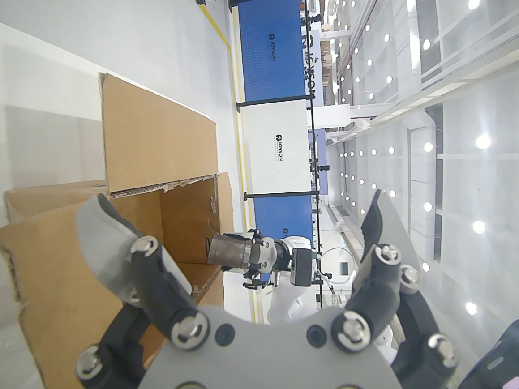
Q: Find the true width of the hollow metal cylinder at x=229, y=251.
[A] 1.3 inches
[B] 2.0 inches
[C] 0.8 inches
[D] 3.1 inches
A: B
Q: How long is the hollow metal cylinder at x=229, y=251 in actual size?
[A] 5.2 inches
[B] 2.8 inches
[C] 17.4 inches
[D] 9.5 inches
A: B
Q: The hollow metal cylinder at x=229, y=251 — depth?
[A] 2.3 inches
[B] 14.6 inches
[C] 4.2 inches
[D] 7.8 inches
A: B
